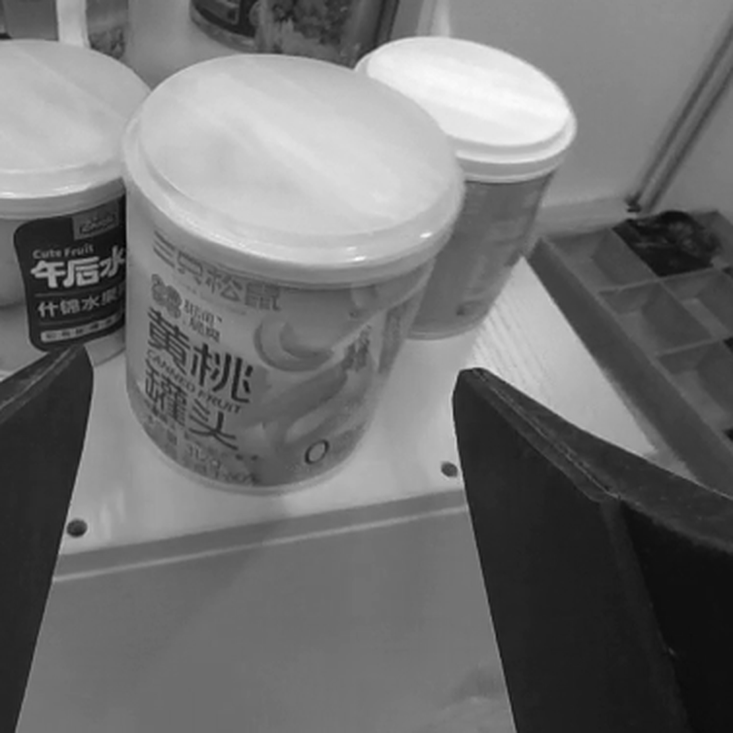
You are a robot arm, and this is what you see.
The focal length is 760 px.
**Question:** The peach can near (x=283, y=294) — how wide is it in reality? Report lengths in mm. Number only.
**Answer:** 65

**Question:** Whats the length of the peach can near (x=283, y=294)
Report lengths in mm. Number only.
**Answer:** 109

